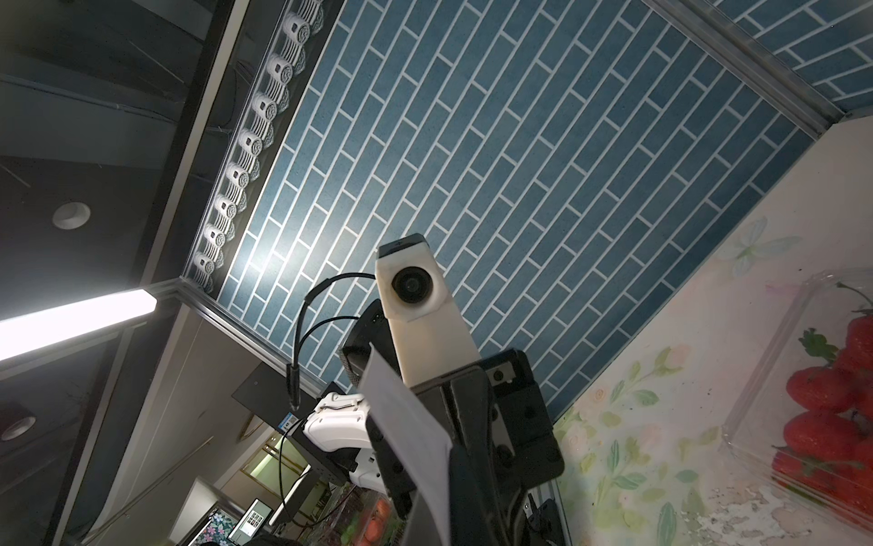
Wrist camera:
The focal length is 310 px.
Left or right: which way must the jaws travel to line up with the strawberry box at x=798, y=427?

Right, judging by the image.

In the approach direction, what's the distance between the fingertips and the strawberry box? A rough figure will do.

It's 0.12 m.

